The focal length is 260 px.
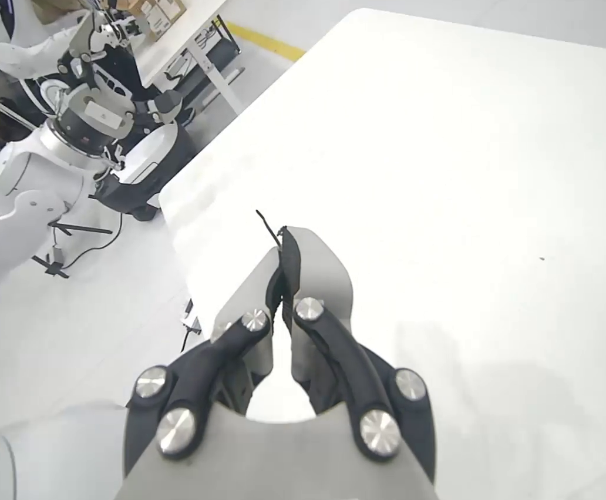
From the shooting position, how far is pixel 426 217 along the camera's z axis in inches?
12.05

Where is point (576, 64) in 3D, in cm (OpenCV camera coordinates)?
(29.6, -20.0, 28.2)

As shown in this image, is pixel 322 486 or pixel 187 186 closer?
pixel 322 486

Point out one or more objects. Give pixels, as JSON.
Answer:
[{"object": "zip tie", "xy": [266, 225]}]

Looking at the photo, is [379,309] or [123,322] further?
[123,322]

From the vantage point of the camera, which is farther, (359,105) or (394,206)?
(359,105)

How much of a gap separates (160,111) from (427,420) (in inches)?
17.79

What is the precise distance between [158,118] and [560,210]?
496mm

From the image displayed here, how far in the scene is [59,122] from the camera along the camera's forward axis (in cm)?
33.1

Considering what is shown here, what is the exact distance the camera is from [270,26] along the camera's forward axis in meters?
1.98

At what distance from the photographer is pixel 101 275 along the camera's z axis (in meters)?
1.73

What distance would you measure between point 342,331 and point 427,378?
22.4 centimetres

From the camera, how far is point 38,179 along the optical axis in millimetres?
354

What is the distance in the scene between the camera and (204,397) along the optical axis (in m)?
0.07

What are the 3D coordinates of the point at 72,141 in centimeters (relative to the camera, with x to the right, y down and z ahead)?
(-30.3, -14.3, 33.8)

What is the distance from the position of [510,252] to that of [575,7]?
4.608 feet

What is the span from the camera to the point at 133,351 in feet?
4.36

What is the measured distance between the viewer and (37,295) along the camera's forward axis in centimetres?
209.3
